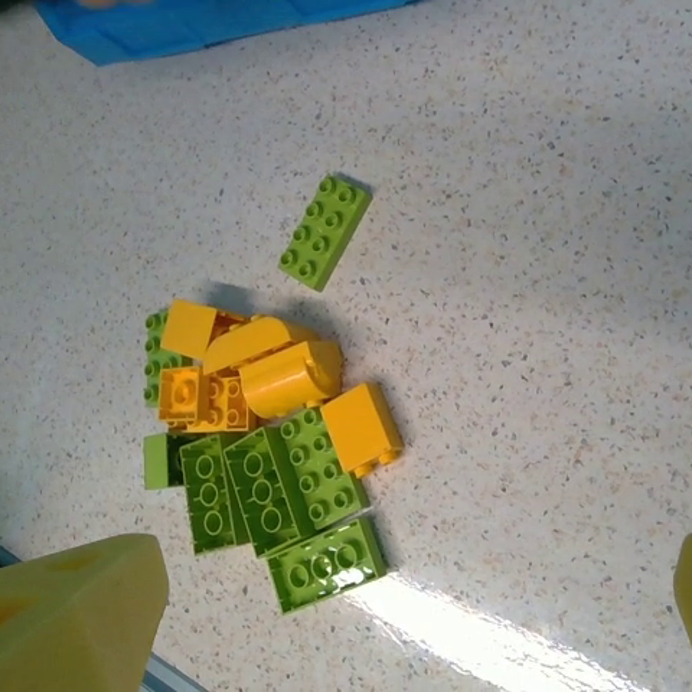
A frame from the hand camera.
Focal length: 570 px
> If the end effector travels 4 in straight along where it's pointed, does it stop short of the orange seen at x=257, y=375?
yes
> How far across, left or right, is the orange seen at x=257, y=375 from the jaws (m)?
0.084 m to the left
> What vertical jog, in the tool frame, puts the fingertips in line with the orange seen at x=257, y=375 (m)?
0.073 m down
